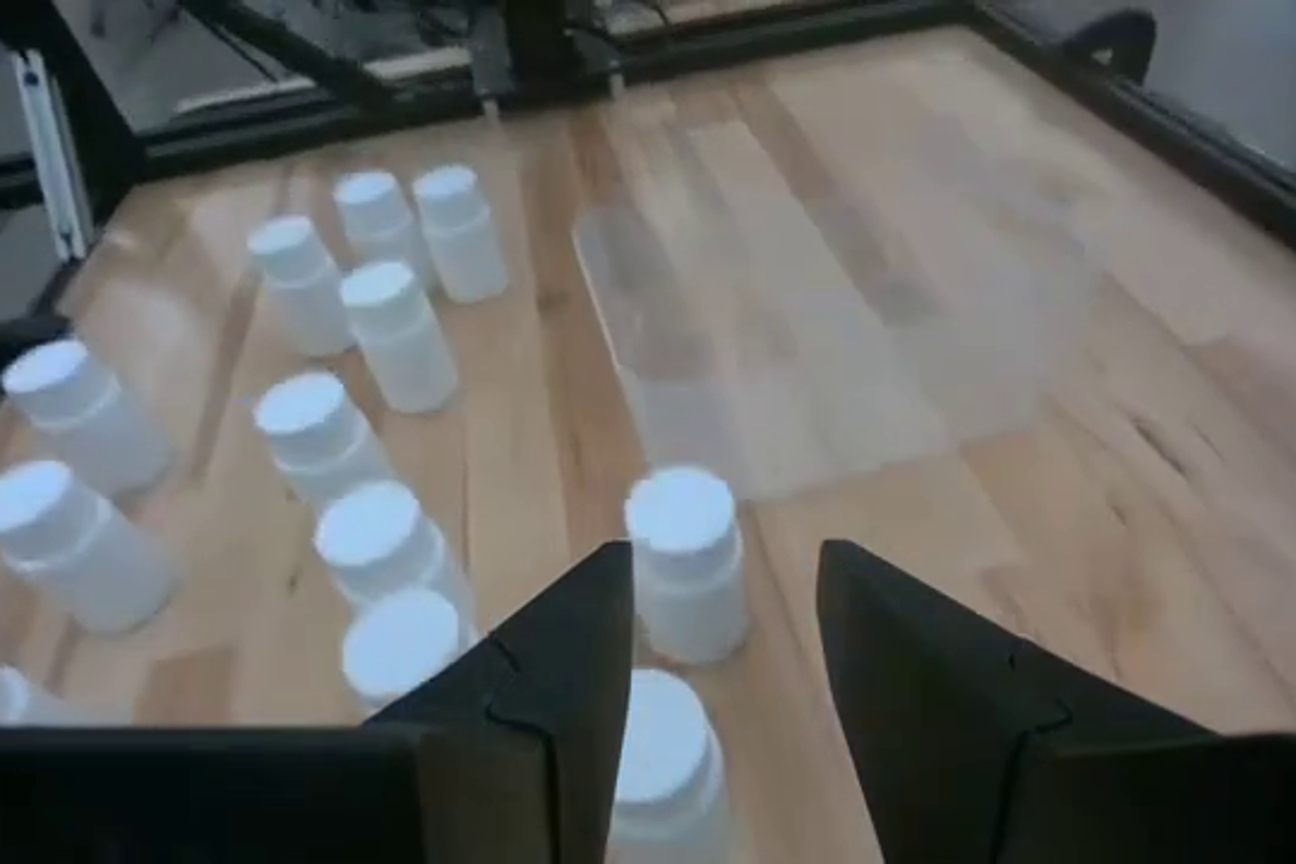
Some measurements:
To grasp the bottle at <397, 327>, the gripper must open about 3.7 centimeters.
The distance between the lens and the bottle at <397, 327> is 36.4 centimeters.
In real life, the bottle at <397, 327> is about 7.6 centimeters long.
